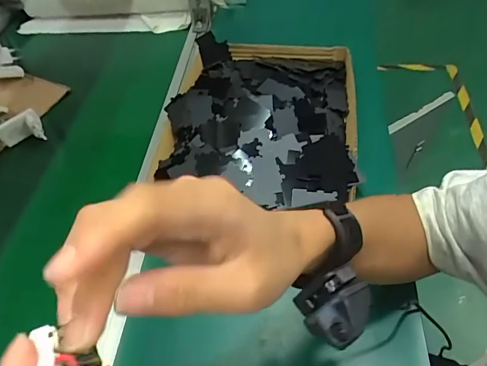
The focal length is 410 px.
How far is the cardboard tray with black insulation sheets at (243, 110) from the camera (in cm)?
58.7
